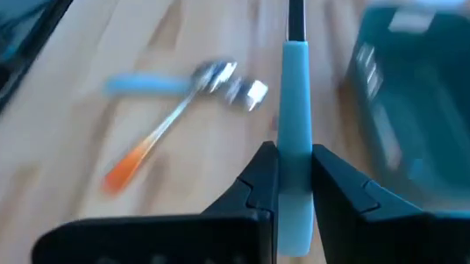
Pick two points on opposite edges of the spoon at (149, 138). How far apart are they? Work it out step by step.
Physical size ≈ 16.6 cm
Edge pixels: (103, 187), (225, 61)
Apparent size = sqrt((225 - 103)^2 + (187 - 61)^2) = 175 px
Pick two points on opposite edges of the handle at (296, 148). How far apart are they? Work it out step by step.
Physical size ≈ 1.1 cm
Edge pixels: (279, 149), (311, 148)
Apparent size = sqrt((311 - 279)^2 + (149 - 148)^2) = 32 px
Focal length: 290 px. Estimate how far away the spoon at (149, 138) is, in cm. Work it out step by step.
Distance = focal length * physical size / apparent size = 290 * 16.6 / 175 = 27.5 cm
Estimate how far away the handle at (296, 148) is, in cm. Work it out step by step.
Distance = focal length * physical size / apparent size = 290 * 1.1 / 32 = 10.0 cm
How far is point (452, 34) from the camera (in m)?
0.32
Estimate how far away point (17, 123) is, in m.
0.25
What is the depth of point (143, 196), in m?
0.23
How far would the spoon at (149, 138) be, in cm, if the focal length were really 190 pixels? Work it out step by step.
Distance = focal length * physical size / apparent size = 190 * 16.6 / 175 = 18.0 cm
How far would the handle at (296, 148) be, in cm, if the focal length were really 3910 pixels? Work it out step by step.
Distance = focal length * physical size / apparent size = 3910 * 1.1 / 32 = 134.4 cm
